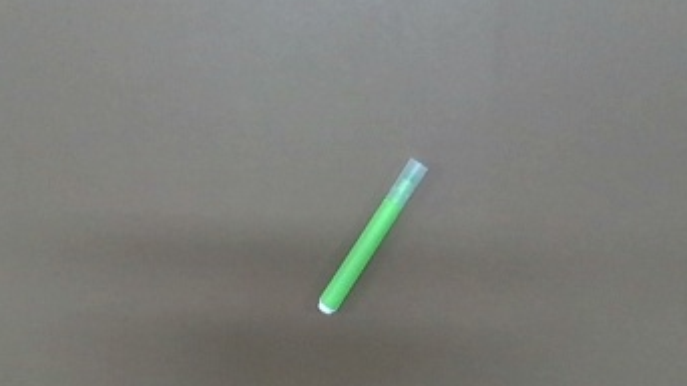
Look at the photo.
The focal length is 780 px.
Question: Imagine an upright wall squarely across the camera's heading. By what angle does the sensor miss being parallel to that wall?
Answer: approximately 81 degrees

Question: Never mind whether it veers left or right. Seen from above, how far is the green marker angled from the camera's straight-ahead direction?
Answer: approximately 34 degrees

